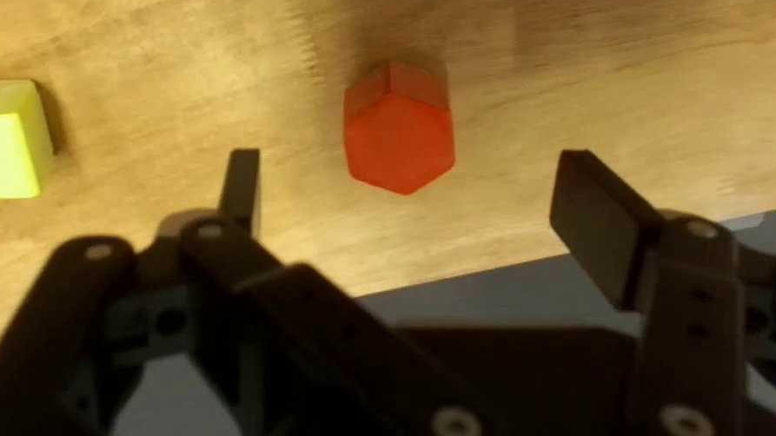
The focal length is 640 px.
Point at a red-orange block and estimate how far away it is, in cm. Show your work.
Pixel: (397, 100)
Endpoints: (399, 63), (399, 193)
Apparent size = 193 − 63 = 130 px
Actual size ≈ 4.3 cm
Distance = focal length × actual size / apparent size = 640 × 4.3 / 130 = 21.2 cm
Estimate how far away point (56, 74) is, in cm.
23.5
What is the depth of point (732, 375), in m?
0.07
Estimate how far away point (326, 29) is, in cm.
21.9
